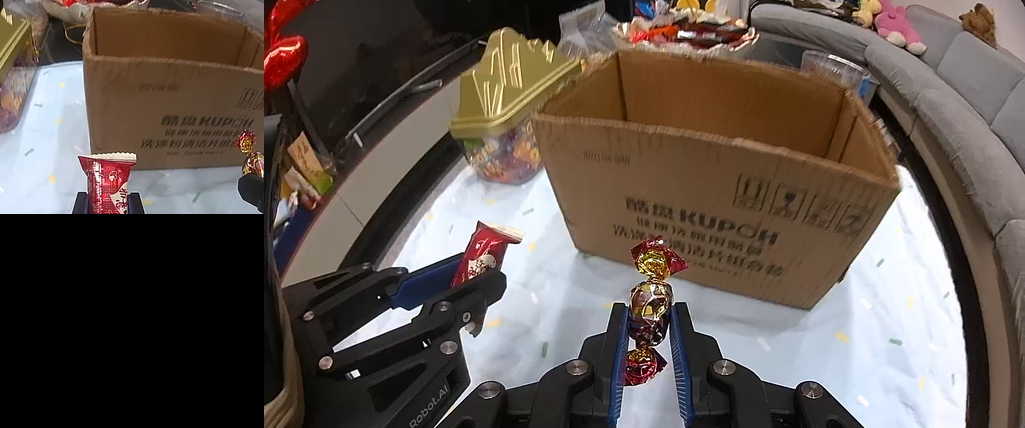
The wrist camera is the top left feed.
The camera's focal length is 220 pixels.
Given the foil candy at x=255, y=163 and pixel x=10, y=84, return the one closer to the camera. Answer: foil candy at x=255, y=163
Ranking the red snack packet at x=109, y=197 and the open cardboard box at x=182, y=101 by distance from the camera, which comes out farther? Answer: open cardboard box
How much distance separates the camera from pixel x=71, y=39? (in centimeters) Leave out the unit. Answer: 53
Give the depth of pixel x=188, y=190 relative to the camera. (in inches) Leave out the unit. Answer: 10
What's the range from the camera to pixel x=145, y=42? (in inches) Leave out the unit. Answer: 12
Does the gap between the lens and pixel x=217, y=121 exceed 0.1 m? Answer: Yes.
